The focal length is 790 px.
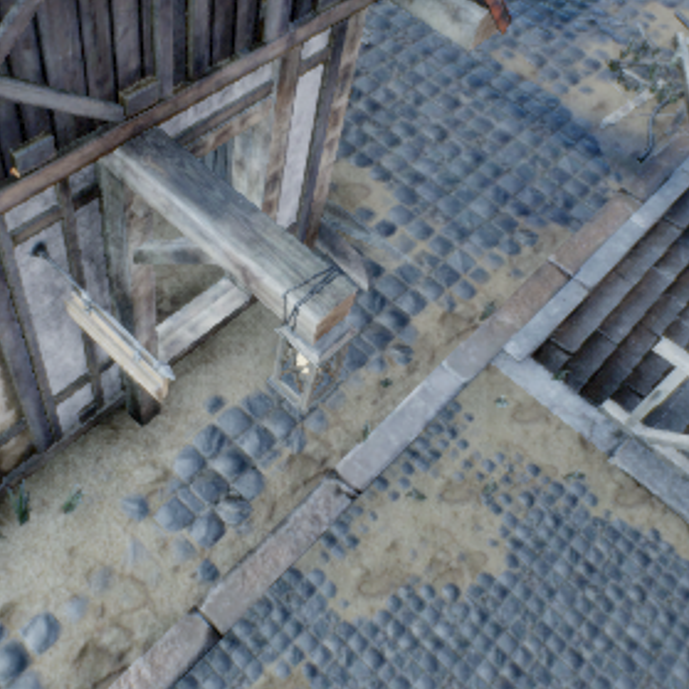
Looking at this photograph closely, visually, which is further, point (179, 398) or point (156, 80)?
point (179, 398)

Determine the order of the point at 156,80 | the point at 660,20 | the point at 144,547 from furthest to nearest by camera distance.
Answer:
the point at 660,20 → the point at 144,547 → the point at 156,80

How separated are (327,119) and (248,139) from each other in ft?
2.22

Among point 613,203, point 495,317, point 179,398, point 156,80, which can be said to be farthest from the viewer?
point 613,203

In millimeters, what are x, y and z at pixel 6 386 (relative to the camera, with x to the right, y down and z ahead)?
(-2132, 255, 4830)

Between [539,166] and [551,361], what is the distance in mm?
2359

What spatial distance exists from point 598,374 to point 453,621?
3134 millimetres

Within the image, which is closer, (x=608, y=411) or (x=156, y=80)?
(x=156, y=80)

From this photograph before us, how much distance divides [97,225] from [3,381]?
118cm

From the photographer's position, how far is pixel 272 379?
168 inches

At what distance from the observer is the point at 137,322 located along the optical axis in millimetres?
4936

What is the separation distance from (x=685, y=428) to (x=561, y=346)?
1872 mm

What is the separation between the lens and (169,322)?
6.51 meters

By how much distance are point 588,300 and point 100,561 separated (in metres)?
5.07

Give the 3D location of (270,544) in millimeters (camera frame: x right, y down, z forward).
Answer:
(-557, 1428, 5779)

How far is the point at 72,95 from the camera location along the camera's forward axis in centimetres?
322

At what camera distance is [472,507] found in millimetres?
6285

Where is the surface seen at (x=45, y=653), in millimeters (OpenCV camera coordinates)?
(-1977, 2013, 5185)

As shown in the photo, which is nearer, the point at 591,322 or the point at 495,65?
the point at 591,322

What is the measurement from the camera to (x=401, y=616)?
18.9 ft

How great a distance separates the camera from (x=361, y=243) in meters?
7.52

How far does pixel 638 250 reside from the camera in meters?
8.31

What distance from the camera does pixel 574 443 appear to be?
675 cm
